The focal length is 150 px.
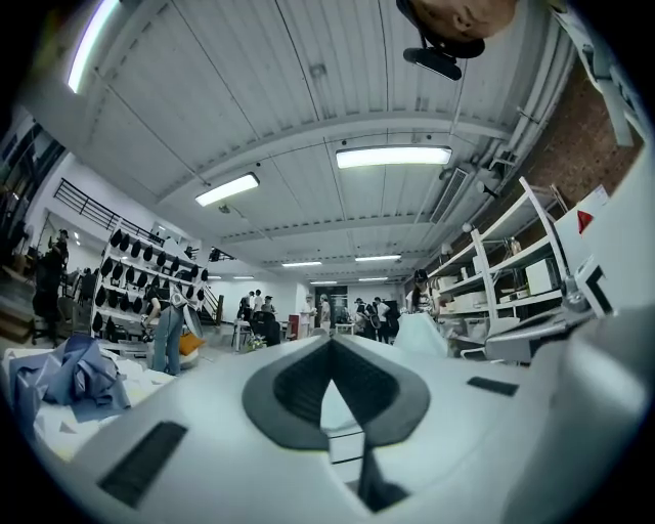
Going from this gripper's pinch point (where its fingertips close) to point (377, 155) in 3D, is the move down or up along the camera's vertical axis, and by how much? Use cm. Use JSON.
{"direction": "up", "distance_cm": 111.8}

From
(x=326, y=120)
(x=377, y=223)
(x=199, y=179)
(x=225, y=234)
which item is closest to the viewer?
(x=326, y=120)

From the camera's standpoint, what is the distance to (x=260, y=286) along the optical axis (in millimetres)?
4822

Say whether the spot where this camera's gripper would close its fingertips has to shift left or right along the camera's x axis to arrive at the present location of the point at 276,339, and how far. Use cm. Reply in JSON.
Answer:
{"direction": "left", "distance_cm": 76.3}

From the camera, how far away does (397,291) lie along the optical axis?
5015 mm

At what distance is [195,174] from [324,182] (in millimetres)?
1922

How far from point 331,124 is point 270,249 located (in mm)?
3658

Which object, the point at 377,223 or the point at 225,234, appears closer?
the point at 377,223

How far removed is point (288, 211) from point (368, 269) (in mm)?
3243

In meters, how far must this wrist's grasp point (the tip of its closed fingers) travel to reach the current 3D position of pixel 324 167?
2.263

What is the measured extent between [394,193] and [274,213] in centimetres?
222.1

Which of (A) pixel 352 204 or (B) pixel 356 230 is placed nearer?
(A) pixel 352 204

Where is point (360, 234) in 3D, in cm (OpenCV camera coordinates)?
(76.3, -62.3, 358.0)

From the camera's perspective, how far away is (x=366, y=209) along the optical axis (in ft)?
9.056

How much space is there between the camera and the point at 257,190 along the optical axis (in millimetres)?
2288

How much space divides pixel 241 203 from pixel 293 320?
3864 mm

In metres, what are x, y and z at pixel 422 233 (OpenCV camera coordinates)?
(2.307, -0.675, 3.448)

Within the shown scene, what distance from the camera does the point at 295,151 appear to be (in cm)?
168.8

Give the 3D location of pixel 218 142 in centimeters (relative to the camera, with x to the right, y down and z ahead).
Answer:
(-136.5, -147.5, 139.7)

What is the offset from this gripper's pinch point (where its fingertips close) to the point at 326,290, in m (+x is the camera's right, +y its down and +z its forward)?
(-0.057, 0.932, 5.075)

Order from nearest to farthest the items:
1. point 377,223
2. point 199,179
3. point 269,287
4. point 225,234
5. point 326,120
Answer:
1. point 326,120
2. point 199,179
3. point 377,223
4. point 225,234
5. point 269,287

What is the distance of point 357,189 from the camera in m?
2.317

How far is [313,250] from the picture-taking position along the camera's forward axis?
441.2 cm

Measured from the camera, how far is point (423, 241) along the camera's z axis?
3774 millimetres

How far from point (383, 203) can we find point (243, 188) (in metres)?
2.239

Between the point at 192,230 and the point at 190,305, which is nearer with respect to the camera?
the point at 190,305

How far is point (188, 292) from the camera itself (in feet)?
7.885
